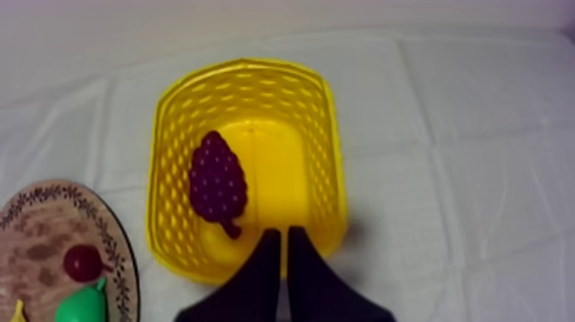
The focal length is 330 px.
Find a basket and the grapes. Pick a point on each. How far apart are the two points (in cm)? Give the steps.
Basket: at (334, 146), depth ~ 29.9 cm
Grapes: at (217, 180), depth ~ 34.2 cm
Difference in the image plane ~ 12.1 cm
Depth difference = 34.2 - 29.9 = 4.3 cm
Distance = sqrt(difference in the image plane**2 + depth difference**2) = sqrt(12.1**2 + 4.3**2) = 12.8 cm
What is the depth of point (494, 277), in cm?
35.7
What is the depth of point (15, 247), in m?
0.35
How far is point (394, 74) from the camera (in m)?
0.46
